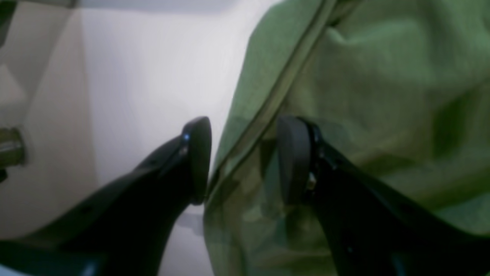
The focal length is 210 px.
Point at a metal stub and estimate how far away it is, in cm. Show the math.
Pixel: (12, 154)
Edges: (12, 128), (12, 165)
Apparent span = 165 - 128 = 37 px
Physical span ~ 5.4 cm
Distance from the camera = focal length * physical span / apparent span = 210 * 5.4 / 37 = 30.6 cm
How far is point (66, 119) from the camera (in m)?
0.235
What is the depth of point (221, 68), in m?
0.133
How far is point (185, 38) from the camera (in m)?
0.141
